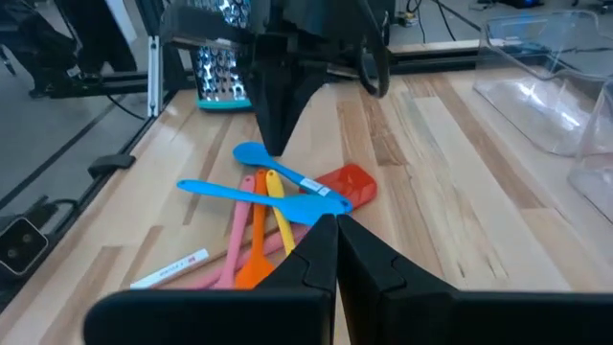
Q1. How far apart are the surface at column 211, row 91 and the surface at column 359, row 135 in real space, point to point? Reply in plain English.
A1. Roughly 0.261m in a straight line.

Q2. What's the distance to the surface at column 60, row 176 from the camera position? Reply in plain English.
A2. The surface at column 60, row 176 sits about 0.437m away.

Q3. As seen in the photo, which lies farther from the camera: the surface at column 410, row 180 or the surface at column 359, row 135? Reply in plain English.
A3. The more distant is the surface at column 359, row 135.

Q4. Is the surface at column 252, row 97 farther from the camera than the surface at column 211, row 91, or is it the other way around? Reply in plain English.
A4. the surface at column 211, row 91

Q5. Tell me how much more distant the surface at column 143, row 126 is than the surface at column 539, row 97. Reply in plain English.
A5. 0.134m behind.

